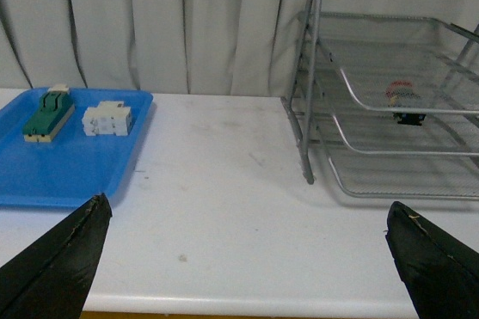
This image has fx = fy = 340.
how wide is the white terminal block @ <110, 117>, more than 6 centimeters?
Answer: yes
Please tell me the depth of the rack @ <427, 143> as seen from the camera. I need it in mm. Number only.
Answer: 587
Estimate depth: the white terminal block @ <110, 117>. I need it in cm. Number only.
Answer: 59
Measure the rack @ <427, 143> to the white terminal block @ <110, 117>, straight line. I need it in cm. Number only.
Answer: 55
